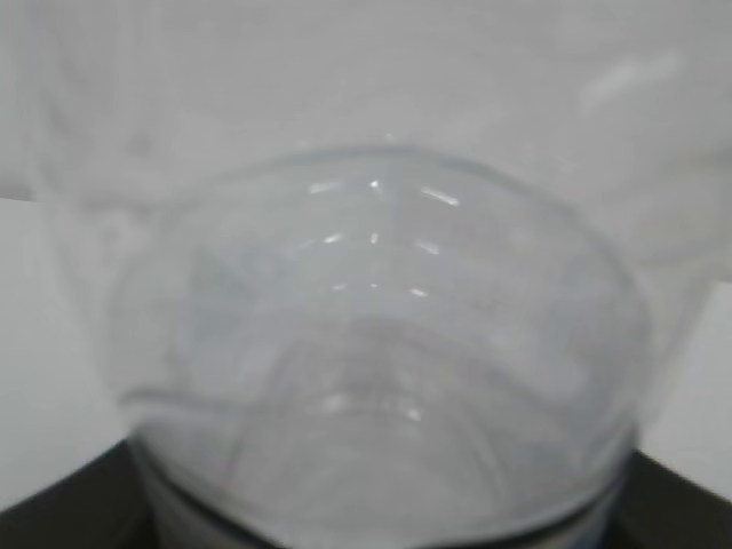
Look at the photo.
What distance separates point (106, 57) from the camera?
Options: 141.3 cm | 281.3 cm | 70.9 cm | 35.6 cm
-> 35.6 cm
What's the distance from my viewpoint to point (17, 428)?
Options: 11.0 cm | 51.5 cm | 111.7 cm | 23.8 cm
-> 23.8 cm
Calculate the distance from point (699, 370) to point (674, 367). [cm]
-> 1.2 cm
distance from camera to point (185, 174)?
Options: 15.1 cm | 62.8 cm | 39.0 cm | 24.3 cm
-> 39.0 cm
